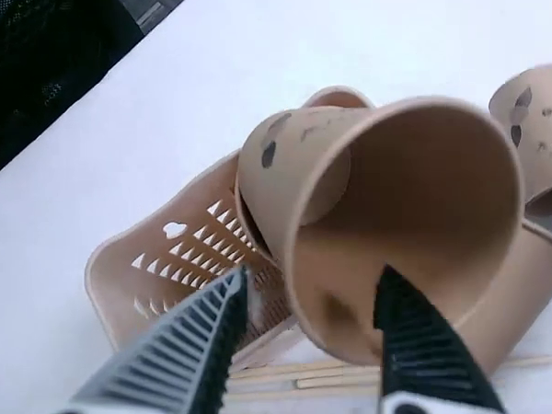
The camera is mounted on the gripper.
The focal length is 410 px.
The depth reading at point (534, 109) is 10.4 inches.
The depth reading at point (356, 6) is 15.1 inches.
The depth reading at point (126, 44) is 30.1 inches.
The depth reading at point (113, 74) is 16.6 inches.
